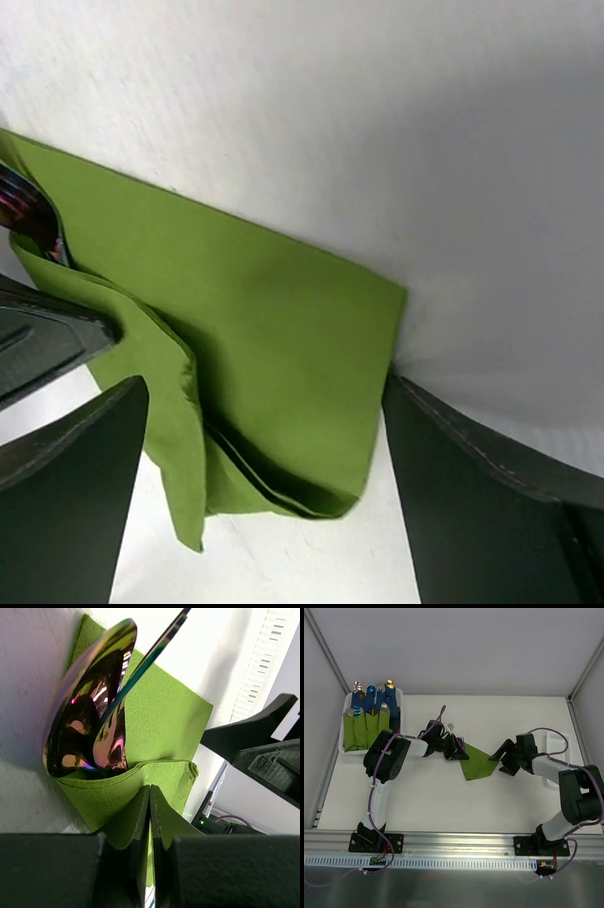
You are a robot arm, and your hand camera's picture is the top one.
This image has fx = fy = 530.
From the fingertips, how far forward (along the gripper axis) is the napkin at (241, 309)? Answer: Still 0.04 m.
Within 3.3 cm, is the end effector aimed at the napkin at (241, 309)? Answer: Yes.
